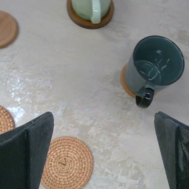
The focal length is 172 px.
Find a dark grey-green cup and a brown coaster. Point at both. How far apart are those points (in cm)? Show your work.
Dark grey-green cup: pixel (156, 63), depth ≈ 36.0 cm
Brown coaster: pixel (123, 81), depth ≈ 35.9 cm
Gap across the image ≈ 7.8 cm
Depth gap = 36.0 − 35.9 = 0.1 cm
Straight-line distance = √(gap across the image² + depth gap²) = √(7.8² + 0.1²) = 7.8 cm
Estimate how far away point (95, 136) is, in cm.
33.0
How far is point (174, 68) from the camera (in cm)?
30.7
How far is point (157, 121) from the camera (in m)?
0.142
